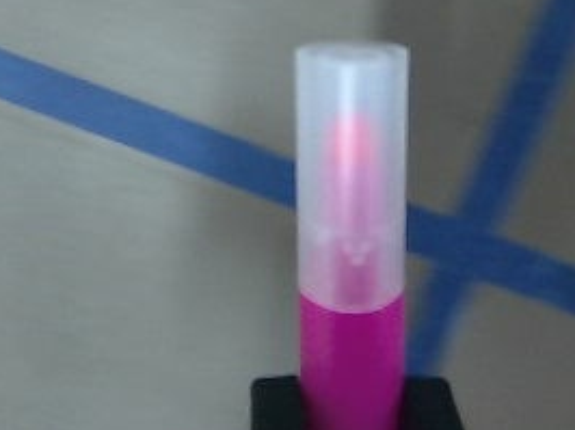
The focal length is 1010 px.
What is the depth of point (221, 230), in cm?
21.7
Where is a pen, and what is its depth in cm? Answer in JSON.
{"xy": [349, 83], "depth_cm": 14.2}
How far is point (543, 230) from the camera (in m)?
0.214
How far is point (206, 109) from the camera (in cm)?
21.2
